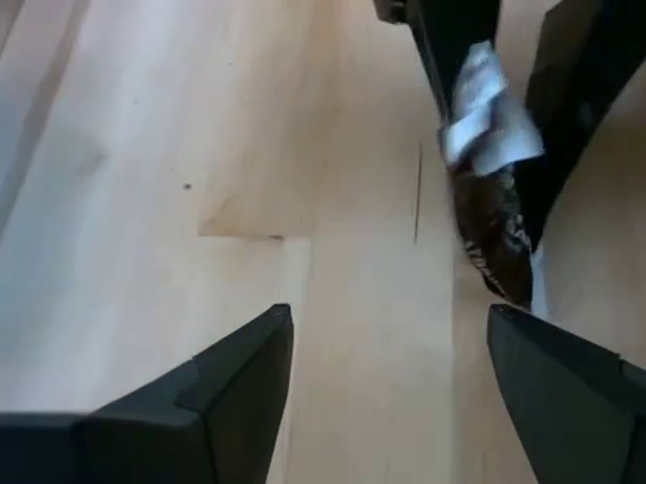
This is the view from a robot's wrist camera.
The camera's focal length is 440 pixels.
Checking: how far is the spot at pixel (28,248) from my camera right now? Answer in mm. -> 178 mm
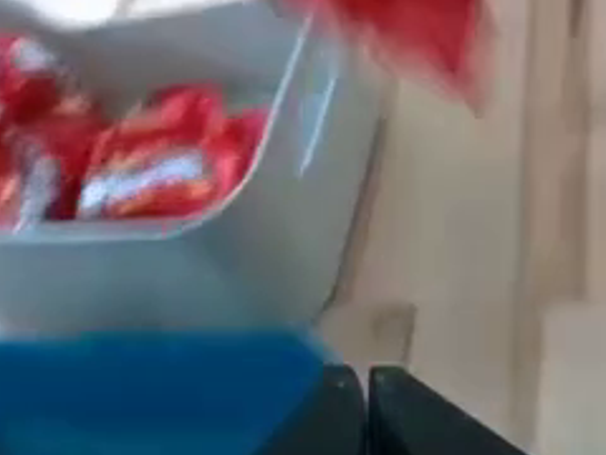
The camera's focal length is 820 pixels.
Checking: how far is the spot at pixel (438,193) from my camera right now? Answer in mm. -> 317 mm
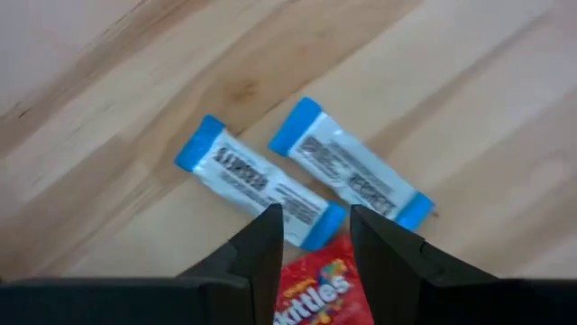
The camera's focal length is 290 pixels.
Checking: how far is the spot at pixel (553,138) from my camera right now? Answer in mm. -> 172 mm
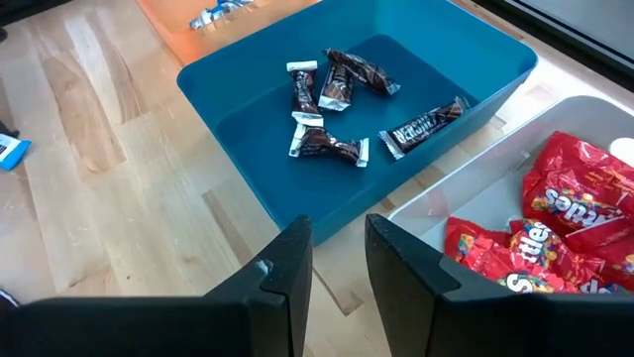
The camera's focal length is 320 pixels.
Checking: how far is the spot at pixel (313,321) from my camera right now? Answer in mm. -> 231 mm
